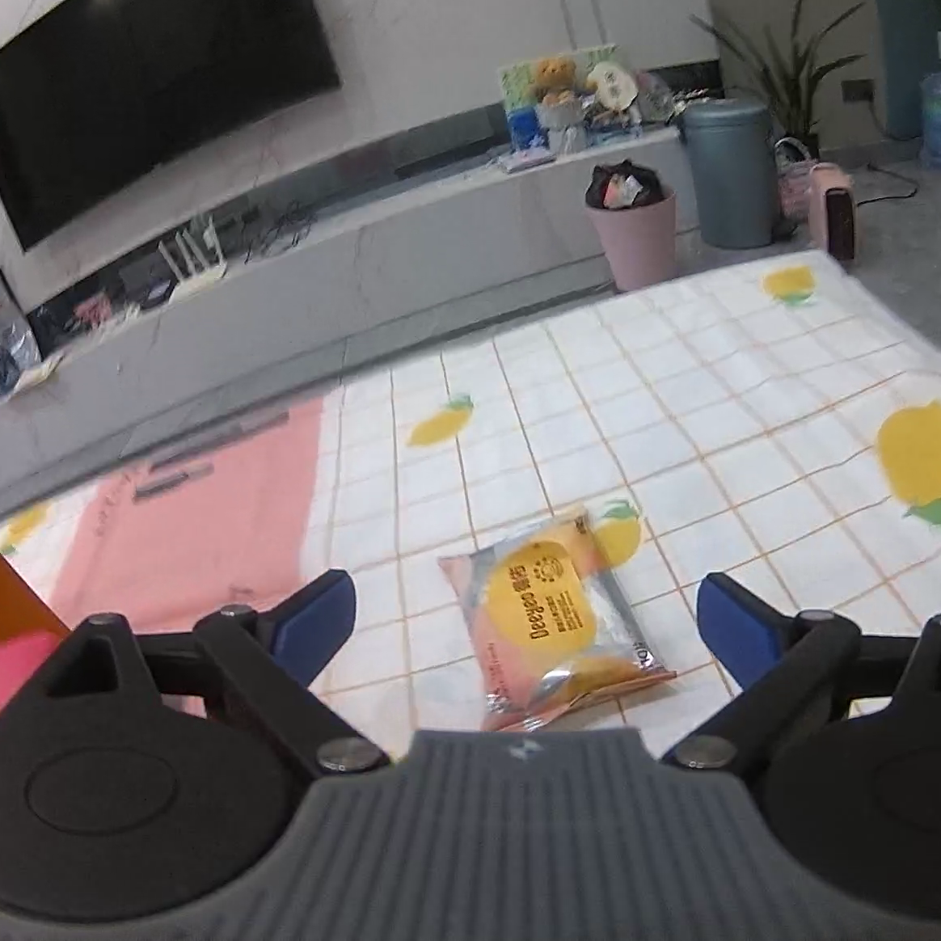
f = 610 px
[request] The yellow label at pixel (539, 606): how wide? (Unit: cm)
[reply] 5 cm
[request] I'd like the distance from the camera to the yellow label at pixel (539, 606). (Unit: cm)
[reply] 29 cm
